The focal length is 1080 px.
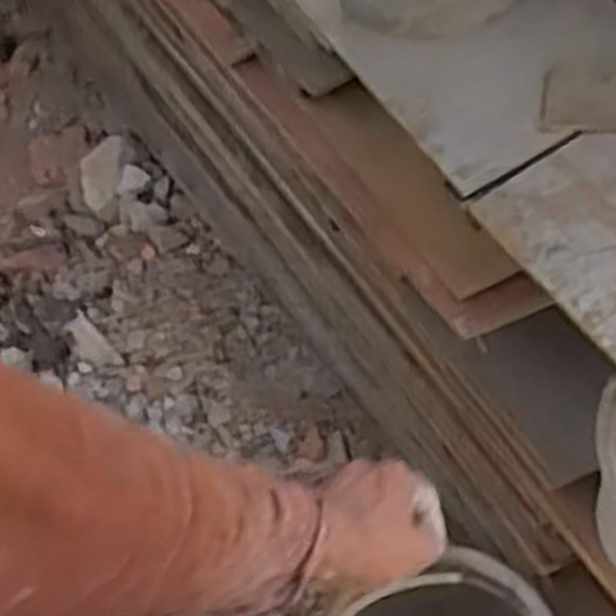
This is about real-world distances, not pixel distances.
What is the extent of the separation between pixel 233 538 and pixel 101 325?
4.431ft

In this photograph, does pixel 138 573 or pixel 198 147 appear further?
pixel 198 147

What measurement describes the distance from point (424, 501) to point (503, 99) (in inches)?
18.51

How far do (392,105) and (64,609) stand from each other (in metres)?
0.72

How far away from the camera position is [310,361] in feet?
5.46

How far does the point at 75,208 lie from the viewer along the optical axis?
1.94 meters

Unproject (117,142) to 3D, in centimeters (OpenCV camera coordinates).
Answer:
(-34.7, -30.3, 199.1)

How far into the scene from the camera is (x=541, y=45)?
3.444ft

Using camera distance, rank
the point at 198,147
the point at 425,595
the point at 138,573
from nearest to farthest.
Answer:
1. the point at 138,573
2. the point at 425,595
3. the point at 198,147

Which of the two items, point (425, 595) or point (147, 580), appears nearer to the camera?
point (147, 580)

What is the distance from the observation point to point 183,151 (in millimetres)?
1911

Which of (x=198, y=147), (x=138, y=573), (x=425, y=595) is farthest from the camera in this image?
(x=198, y=147)

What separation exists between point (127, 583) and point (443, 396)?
96.0cm

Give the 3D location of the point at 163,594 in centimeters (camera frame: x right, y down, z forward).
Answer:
(-6.3, 12.5, 47.4)

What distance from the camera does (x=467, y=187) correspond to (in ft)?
3.22

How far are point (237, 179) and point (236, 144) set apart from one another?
8.1 cm

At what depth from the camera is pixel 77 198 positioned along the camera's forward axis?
1.96 m

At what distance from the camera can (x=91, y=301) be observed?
1.83 meters

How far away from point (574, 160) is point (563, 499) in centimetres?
40.5

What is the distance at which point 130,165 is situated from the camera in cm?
194.8

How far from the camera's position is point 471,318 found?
3.502ft

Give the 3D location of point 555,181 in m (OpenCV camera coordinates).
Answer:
(0.224, -0.114, 0.968)
